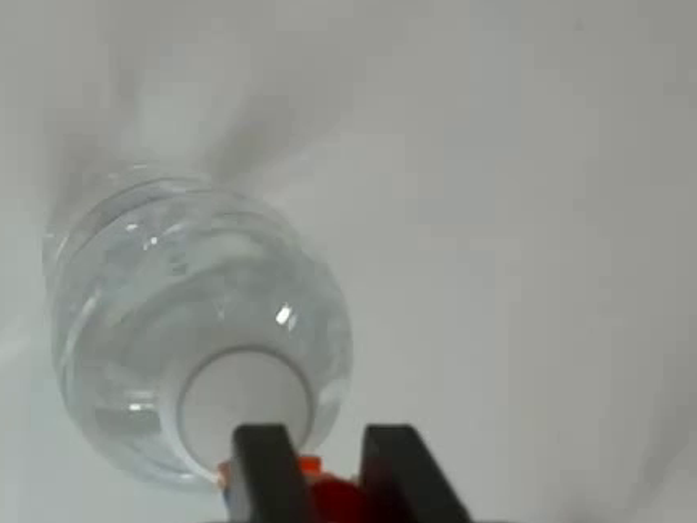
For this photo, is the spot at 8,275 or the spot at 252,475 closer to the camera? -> That's the spot at 252,475.
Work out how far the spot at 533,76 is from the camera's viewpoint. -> 41.3 cm from the camera.
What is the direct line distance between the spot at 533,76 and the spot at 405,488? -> The distance is about 28.3 cm.
